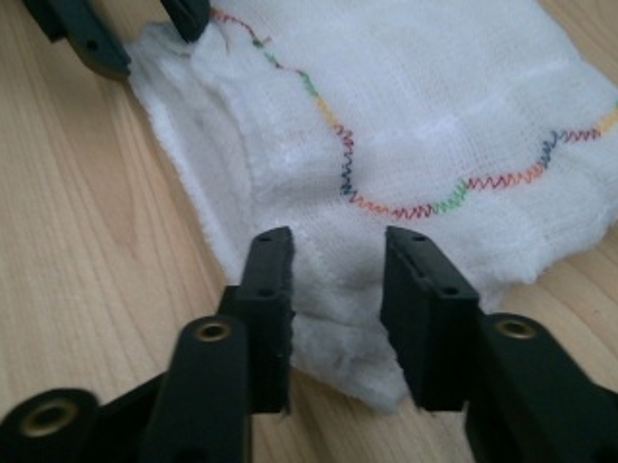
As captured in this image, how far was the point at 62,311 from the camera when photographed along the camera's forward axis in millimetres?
115

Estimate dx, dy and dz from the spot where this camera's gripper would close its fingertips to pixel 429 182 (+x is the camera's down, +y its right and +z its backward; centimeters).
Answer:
(-2.1, 2.3, 0.7)

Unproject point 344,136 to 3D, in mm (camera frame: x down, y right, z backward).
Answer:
(-27, 10, -117)

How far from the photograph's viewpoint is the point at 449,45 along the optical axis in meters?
0.136

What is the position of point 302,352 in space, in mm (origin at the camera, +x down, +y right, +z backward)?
(27, -2, -95)

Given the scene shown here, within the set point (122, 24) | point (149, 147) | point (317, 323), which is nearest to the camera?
point (317, 323)

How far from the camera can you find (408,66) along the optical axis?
13.2 cm

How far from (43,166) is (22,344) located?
5.7 centimetres

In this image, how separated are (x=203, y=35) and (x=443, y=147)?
8.4cm

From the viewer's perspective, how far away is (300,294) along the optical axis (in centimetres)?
9.7

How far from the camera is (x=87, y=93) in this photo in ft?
0.484

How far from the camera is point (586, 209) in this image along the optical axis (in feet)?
0.394

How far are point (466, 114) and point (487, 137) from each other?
0.039 ft

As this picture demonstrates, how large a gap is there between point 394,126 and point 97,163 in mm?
95

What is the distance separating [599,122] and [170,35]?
142 mm

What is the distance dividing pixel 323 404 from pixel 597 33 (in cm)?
20.0

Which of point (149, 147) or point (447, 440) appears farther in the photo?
point (149, 147)

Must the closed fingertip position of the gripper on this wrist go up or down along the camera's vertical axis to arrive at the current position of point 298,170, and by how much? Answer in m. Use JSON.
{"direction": "up", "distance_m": 0.024}

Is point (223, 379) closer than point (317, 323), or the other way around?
point (223, 379)

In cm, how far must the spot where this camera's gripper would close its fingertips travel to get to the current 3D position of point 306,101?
4.6

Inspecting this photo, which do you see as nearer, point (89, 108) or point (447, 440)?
point (447, 440)

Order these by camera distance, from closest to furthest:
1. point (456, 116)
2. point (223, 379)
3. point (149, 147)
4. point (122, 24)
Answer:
point (223, 379)
point (456, 116)
point (149, 147)
point (122, 24)

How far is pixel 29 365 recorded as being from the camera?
10.8cm

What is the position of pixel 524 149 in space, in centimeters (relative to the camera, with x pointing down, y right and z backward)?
(-2.4, 6.4, -12.6)

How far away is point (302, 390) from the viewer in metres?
0.107

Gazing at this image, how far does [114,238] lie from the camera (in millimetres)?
125

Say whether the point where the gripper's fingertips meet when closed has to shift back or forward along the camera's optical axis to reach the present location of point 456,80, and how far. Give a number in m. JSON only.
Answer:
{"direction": "forward", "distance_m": 0.020}
